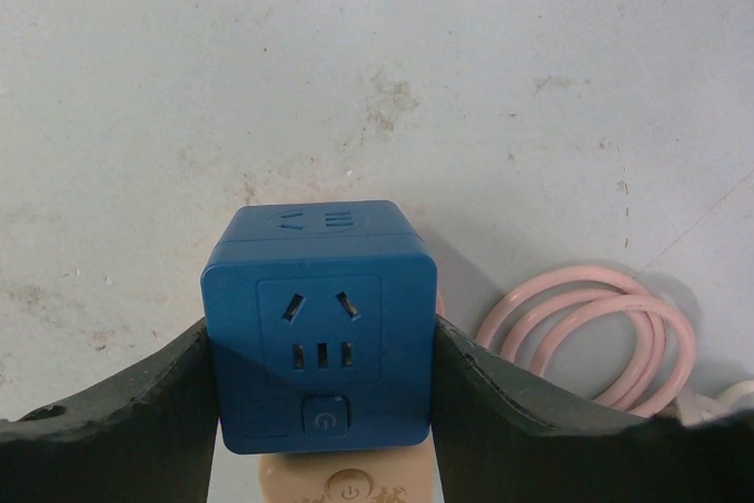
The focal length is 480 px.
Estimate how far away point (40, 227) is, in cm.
19.9
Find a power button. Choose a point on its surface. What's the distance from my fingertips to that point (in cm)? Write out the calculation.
Where the fingertips would meet: at (323, 322), depth ≈ 14.9 cm
Power button: at (323, 409), depth ≈ 12.7 cm
Forward = object depth − fingertip depth = 12.7 − 14.9 = -2.2 cm
Right of the fingertips ≈ 0.0 cm
Down from the fingertips ≈ 2.1 cm
Straight-line distance = √(forward² + right² + down²) = √((-2.2)² + 0.0² + 2.1²) = 3.0 cm
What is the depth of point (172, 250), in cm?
20.7
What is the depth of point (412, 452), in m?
0.14
